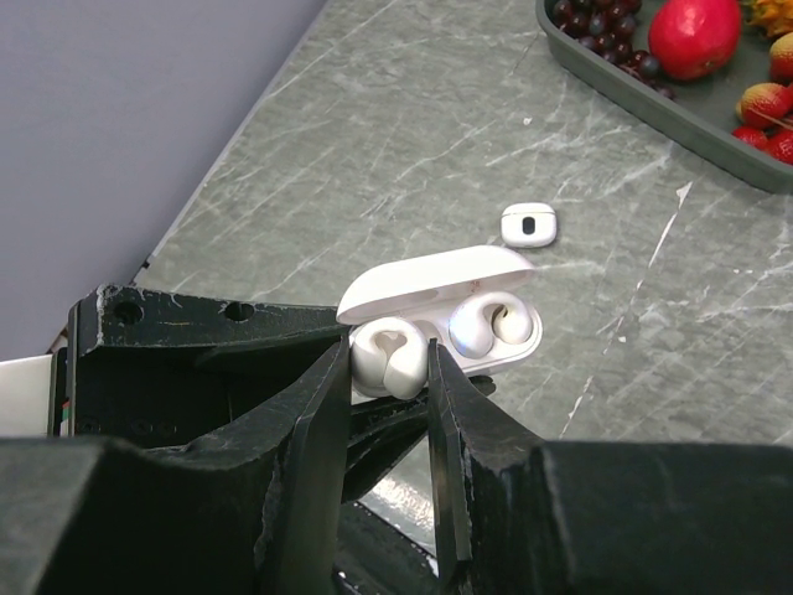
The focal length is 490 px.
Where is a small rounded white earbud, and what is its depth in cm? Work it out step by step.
Location: (389, 346)
Endpoints: (389, 317), (389, 392)
Size in the image = 392 − 317 = 75 px
Actual size ≈ 2.4 cm
Depth = focal length × actual size ÷ size in the image = 490 × 2.4 ÷ 75 = 15.7 cm
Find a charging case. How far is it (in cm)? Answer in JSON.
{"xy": [419, 290], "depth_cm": 14.3}
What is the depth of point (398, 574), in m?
0.432
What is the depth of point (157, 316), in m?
0.149
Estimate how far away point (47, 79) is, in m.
0.456
